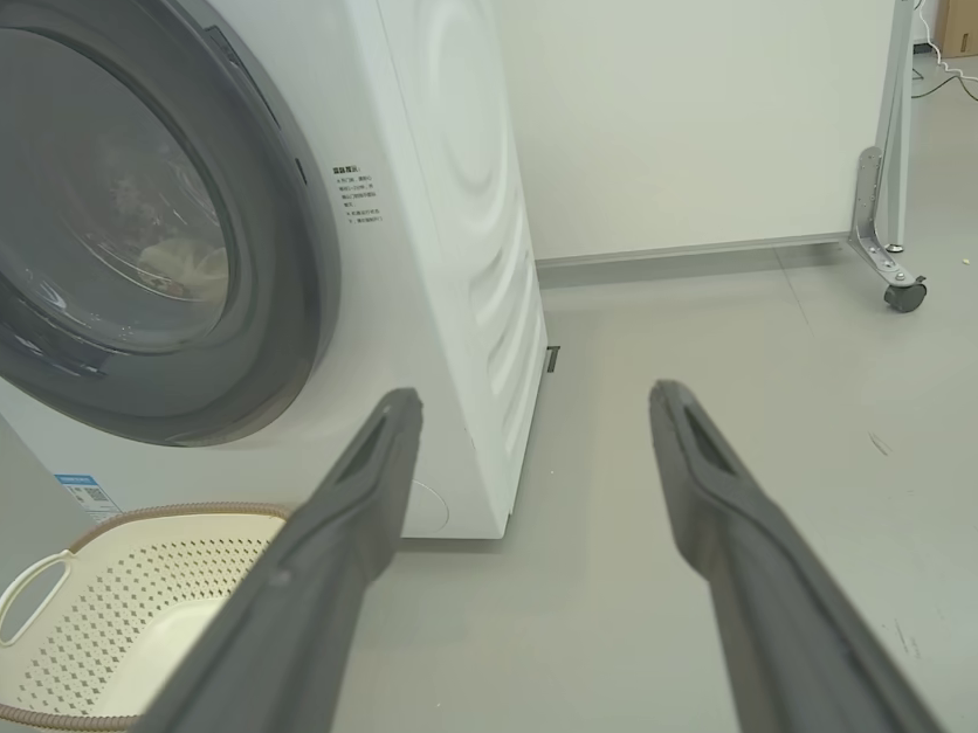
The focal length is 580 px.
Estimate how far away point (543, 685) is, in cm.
56.0
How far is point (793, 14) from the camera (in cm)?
93.5
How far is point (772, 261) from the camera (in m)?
1.22
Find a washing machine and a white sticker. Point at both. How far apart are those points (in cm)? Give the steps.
Washing machine: pixel (235, 61), depth ≈ 39.9 cm
White sticker: pixel (355, 184), depth ≈ 45.5 cm
Offset across the image ≈ 9.9 cm
Depth offset = 45.5 − 39.9 = 5.6 cm
Distance = √(offset across the image² + depth offset²) = √(9.9² + 5.6²) = 11.4 cm
